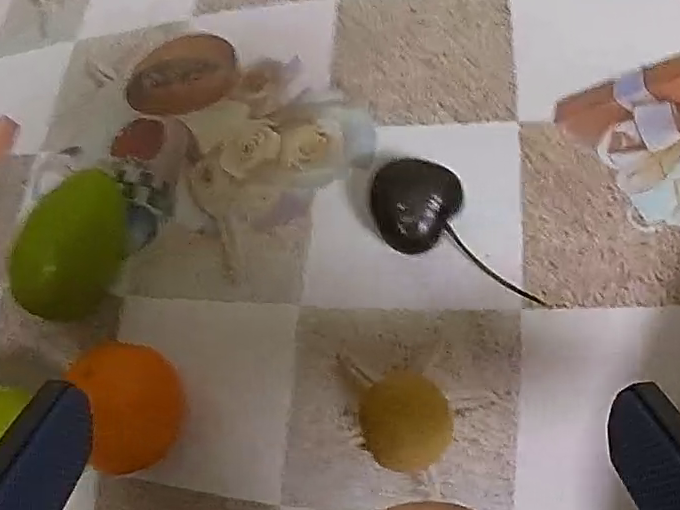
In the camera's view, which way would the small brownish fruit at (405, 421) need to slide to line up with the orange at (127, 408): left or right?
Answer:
Left.
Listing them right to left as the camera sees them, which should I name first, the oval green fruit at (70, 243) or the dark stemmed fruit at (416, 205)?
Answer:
The dark stemmed fruit.
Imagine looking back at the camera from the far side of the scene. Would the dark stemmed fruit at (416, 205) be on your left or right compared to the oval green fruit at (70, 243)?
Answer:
Left.
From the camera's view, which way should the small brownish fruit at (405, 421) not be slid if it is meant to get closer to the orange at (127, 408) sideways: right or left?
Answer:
Right.
